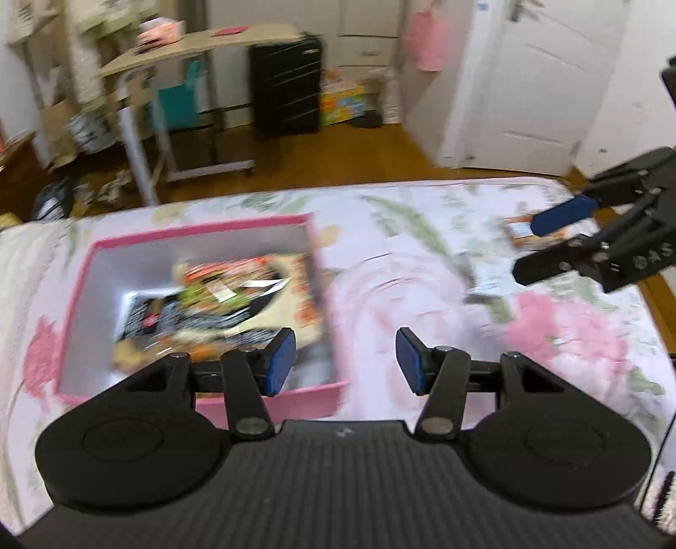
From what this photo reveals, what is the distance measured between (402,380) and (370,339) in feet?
0.22

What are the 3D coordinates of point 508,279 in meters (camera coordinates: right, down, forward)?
(0.266, 0.029, 0.455)

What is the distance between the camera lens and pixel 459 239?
0.51 metres

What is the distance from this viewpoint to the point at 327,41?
140.2cm

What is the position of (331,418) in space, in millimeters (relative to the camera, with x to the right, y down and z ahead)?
(-11, 173, 317)

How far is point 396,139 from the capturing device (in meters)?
1.64

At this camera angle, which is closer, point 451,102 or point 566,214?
point 566,214

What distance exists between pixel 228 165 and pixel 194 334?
1.16 metres

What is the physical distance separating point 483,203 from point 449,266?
0.21 meters

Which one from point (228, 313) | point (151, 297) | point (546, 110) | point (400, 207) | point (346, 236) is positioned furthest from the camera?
point (546, 110)

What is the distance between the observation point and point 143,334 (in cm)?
33.8

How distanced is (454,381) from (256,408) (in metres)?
0.05

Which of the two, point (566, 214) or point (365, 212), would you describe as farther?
point (365, 212)

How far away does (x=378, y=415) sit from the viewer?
0.32 m

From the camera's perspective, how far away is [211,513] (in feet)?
0.12

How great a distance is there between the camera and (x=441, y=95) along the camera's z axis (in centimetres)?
129.1

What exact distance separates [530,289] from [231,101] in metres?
1.63

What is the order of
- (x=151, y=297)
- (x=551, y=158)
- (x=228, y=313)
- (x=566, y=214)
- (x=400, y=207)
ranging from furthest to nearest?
(x=551, y=158), (x=400, y=207), (x=151, y=297), (x=228, y=313), (x=566, y=214)

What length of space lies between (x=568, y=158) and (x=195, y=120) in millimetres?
2123

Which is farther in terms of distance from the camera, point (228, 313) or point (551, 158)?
point (551, 158)

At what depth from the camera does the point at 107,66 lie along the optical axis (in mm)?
606

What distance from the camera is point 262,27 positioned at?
2.629 ft

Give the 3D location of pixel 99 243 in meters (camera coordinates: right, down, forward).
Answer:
(-0.301, -0.022, 0.308)
